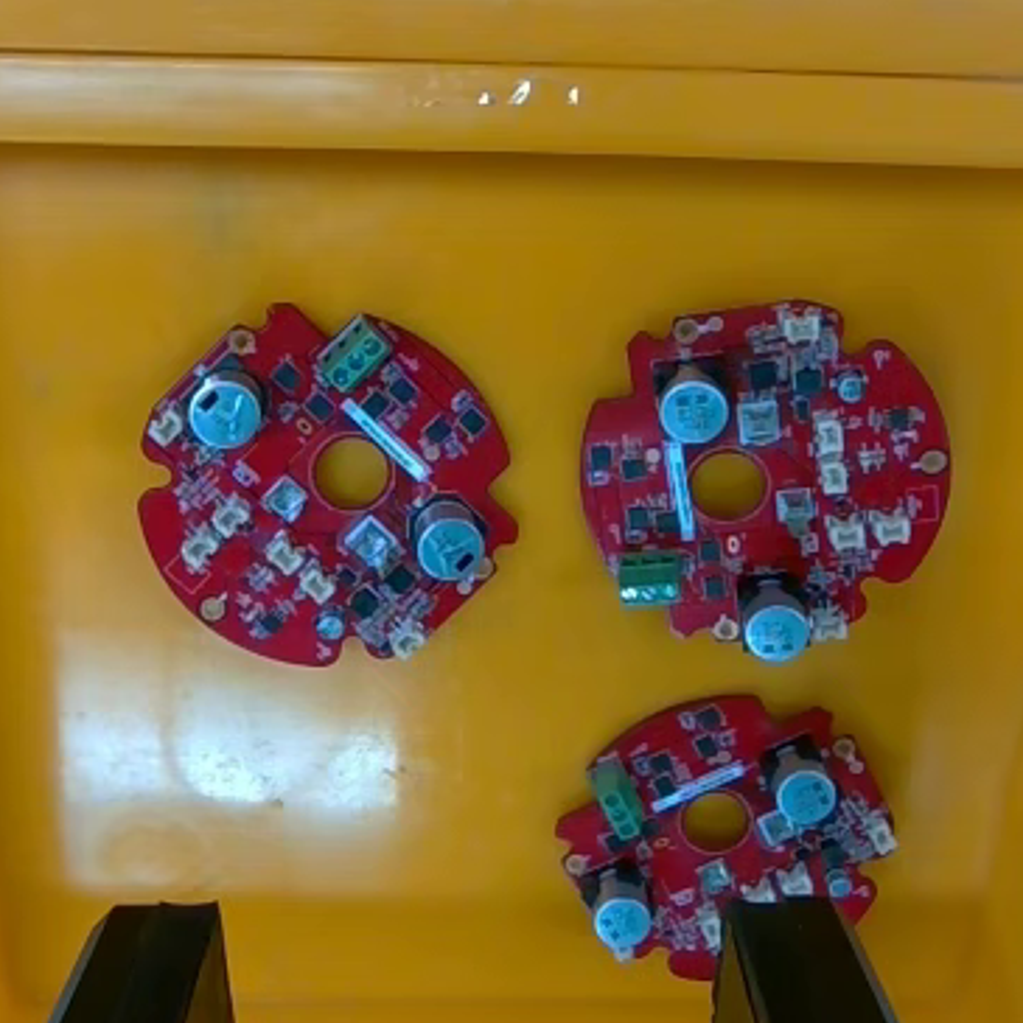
Q1. Please work out how wide the round red circuit board seen at (850, 472) is.
A) 3.4 inches B) 7.2 inches C) 5.0 inches D) 10.6 inches
A1. A)

Q2. How far off is the round red circuit board seen at (850, 472) from whoever took this picture?
A) 10.7 inches B) 5.9 inches
A2. A)

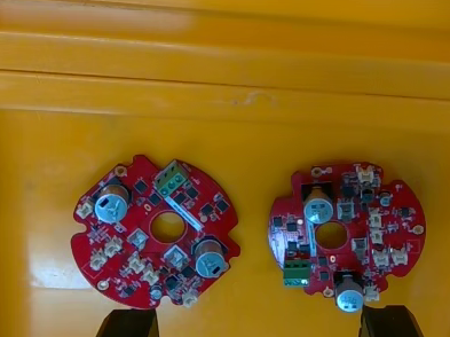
Q3. Please work out how wide the circuit board seen at (118, 249) is.
A) 1.2 inches B) 2.1 inches C) 3.6 inches
A3. C)

Q4. How far off is the circuit board seen at (118, 249) from whoever took this picture?
A) 9.9 inches B) 19.0 inches C) 2.7 inches D) 5.1 inches
A4. A)

